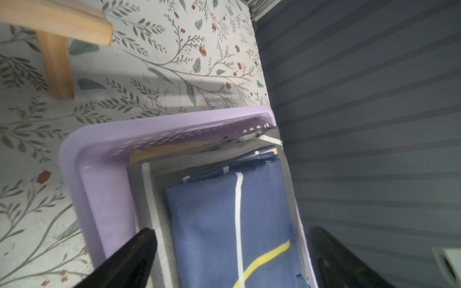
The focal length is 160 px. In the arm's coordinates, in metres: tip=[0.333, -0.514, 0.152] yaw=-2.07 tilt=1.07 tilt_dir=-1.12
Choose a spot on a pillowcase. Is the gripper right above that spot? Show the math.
Pillowcase: pixel (211, 211)
Where the gripper would land: (188, 226)
Offset right in the image ≈ 0.021 m
Offset up in the image ≈ 0.010 m
Image right, in the arm's axes = (cos(yaw), sin(yaw)) = (cos(-2.07), sin(-2.07)) = (-0.479, -0.878)
Image up, in the arm's axes = (-sin(yaw), cos(yaw)) = (0.878, -0.479)
Move = offset right × image right + offset up × image up = 0.021 × (-0.479, -0.878) + 0.010 × (0.878, -0.479) = (-0.001, -0.023) m
New position = tip + move = (0.333, -0.514) + (-0.001, -0.023) = (0.332, -0.537) m
Length of the move = √((-0.001)² + (-0.023)²) = 0.023 m
Lined up (within 0.02 m)? 0.023 ≥ 0.02, so no
